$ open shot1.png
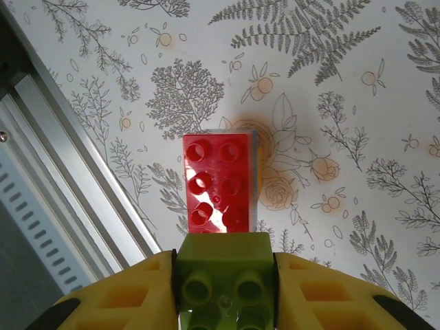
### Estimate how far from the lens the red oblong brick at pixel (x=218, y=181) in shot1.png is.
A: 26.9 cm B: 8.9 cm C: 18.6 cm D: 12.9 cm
D

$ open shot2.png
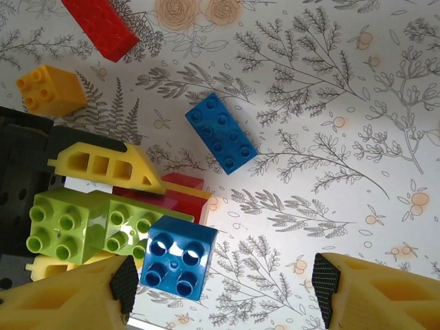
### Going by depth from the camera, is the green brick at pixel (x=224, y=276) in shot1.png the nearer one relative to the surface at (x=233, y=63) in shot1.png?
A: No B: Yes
B

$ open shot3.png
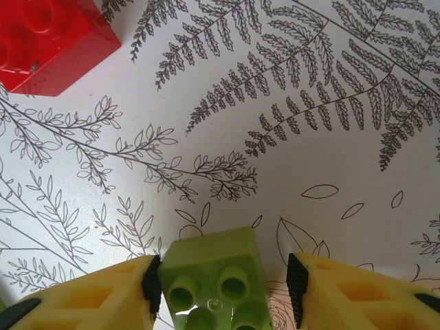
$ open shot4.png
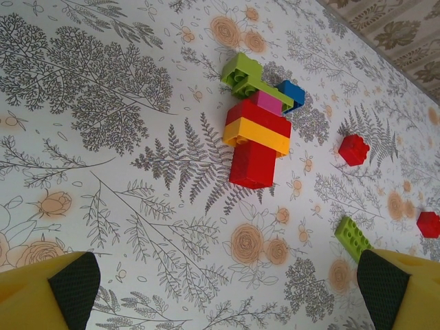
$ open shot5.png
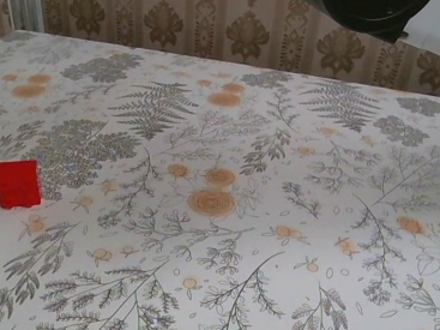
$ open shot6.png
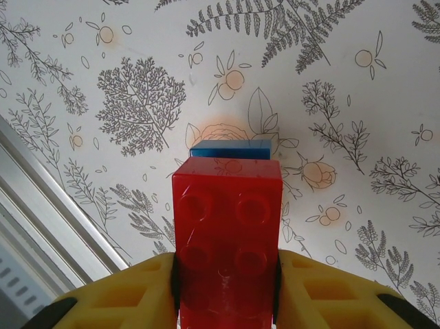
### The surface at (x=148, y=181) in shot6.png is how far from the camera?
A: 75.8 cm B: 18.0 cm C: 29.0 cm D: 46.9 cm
B

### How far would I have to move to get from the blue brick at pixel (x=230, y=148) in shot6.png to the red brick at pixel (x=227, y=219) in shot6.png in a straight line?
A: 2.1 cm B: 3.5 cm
B

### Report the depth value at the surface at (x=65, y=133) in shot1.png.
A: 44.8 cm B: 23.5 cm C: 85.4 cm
B

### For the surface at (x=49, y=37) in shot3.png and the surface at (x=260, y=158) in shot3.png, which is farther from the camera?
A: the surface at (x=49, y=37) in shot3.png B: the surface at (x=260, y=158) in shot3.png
B

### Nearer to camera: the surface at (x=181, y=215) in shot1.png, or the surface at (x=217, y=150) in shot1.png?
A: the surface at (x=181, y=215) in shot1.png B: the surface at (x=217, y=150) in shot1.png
B

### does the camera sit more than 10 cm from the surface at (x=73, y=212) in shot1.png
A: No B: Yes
B

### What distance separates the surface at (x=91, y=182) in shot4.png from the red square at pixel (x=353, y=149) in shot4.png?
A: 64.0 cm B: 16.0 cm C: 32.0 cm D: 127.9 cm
C

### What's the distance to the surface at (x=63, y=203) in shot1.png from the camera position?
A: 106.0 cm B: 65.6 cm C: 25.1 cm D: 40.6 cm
C

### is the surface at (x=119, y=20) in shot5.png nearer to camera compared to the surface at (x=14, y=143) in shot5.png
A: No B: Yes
A

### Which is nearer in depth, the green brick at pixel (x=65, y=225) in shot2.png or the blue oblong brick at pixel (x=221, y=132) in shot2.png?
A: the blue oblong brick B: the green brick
B

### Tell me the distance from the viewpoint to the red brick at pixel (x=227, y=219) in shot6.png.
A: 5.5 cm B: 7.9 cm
B

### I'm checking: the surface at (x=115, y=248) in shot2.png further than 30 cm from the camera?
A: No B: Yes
A

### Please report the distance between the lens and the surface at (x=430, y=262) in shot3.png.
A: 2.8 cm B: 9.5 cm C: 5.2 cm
B

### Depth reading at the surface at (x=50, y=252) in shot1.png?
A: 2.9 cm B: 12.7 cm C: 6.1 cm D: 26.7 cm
D

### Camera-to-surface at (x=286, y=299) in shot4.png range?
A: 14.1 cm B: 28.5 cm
B

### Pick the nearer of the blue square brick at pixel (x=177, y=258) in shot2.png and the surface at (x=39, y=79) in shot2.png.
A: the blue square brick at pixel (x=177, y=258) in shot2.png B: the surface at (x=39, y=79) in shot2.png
A

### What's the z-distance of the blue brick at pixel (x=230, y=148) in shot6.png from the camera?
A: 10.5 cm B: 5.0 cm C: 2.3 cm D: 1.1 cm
A

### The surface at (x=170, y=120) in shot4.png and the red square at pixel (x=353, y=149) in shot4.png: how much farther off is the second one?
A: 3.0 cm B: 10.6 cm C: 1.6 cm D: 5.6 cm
B

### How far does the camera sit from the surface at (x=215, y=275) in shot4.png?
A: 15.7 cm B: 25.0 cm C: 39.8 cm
B

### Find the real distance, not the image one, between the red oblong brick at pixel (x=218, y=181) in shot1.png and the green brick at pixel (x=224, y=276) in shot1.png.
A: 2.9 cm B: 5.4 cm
B

